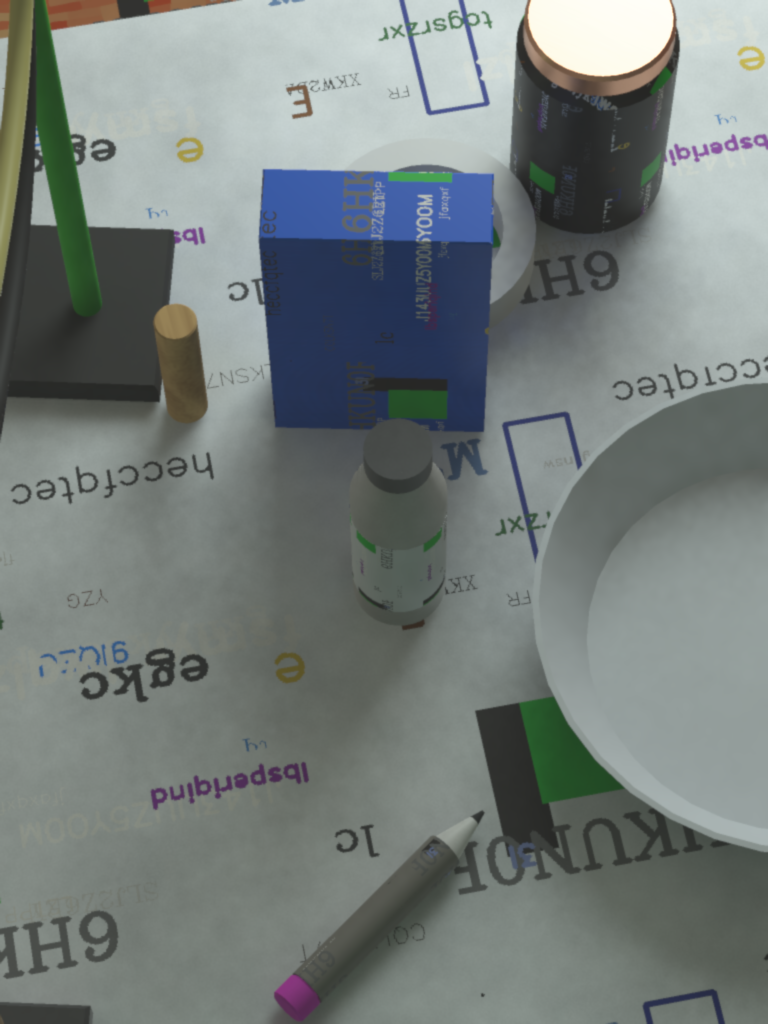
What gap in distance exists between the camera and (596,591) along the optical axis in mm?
1313

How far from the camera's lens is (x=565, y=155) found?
1.347 m

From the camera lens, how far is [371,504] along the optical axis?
1.221 metres

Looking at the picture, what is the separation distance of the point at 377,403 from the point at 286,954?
269 millimetres

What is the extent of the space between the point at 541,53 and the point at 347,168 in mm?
142

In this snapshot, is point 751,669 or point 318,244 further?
point 751,669

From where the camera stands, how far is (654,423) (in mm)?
1313

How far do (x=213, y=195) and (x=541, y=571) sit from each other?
0.288 meters

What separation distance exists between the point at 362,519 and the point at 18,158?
22.6 centimetres

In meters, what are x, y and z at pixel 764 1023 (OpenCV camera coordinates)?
(0.166, 0.223, 1.221)

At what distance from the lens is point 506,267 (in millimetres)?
1373

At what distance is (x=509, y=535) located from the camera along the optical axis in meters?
1.332

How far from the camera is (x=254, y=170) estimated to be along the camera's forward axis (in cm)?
143.0

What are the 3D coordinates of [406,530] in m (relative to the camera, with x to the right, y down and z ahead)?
(0.010, 0.008, 1.227)

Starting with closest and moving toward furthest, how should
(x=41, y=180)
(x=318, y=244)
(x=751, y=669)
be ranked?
(x=318, y=244) → (x=751, y=669) → (x=41, y=180)

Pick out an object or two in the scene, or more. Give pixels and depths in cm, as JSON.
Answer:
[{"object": "bottle", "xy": [398, 525], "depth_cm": 122.4}, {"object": "box", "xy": [377, 296], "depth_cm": 125.0}]

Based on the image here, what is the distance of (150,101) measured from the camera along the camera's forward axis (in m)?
1.450

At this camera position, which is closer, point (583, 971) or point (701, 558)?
point (583, 971)
